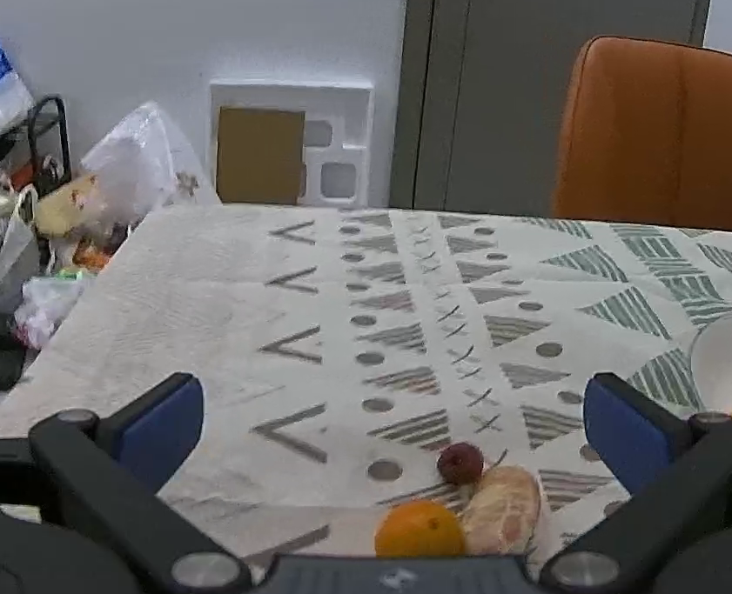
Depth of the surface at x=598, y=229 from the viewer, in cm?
The surface at x=598, y=229 sits 61.9 cm from the camera.
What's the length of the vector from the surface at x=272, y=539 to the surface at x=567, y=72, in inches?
Taking depth into account, the surface at x=272, y=539 and the surface at x=567, y=72 are 66.8 in apart.
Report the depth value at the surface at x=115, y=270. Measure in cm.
From the viewpoint of this photo, the surface at x=115, y=270 is 50.6 cm away.
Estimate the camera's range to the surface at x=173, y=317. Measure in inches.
Measured from the camera, the surface at x=173, y=317 is 18.0 in away.
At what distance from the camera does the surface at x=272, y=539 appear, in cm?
In this image, the depth of the surface at x=272, y=539 is roughly 30.4 cm.
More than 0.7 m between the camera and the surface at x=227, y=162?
yes
